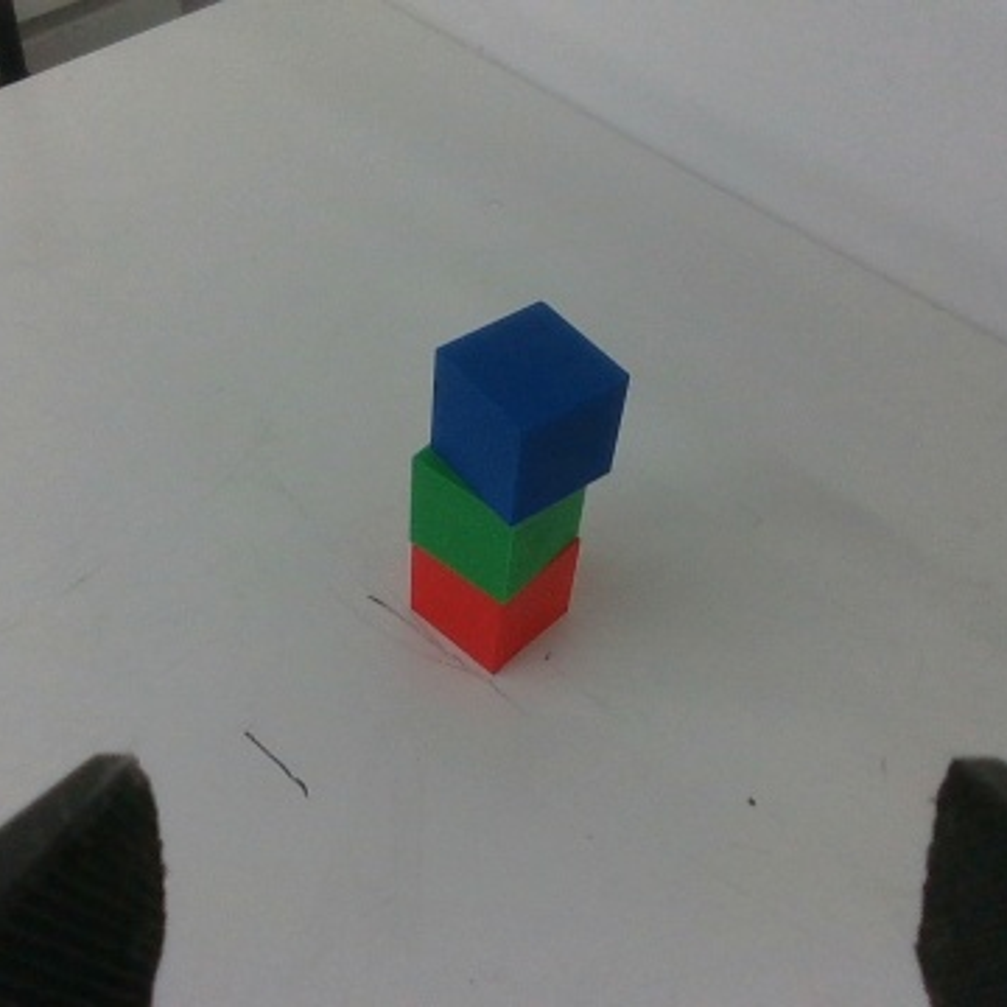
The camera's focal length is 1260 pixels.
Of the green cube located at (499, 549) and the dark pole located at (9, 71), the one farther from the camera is the dark pole.
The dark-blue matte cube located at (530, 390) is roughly 0.072 metres across.
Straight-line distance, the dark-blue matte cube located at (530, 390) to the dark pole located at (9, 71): 0.629 metres.
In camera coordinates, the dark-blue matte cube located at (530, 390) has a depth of 0.437 metres.
